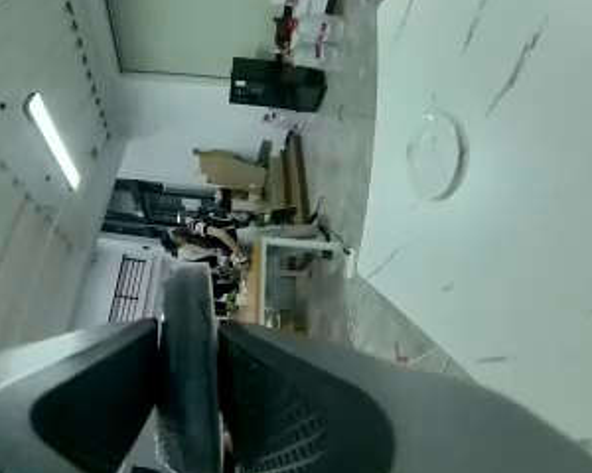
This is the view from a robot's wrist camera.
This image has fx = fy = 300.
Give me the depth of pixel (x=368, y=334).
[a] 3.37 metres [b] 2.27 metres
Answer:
b
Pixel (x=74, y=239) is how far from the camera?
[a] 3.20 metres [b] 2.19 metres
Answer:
a
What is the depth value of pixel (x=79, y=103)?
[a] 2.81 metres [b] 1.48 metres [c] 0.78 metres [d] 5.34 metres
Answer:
a
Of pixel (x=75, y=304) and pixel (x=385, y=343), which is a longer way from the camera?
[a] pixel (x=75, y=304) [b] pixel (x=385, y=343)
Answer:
a
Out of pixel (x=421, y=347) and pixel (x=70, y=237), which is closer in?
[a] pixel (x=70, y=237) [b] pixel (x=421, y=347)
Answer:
b
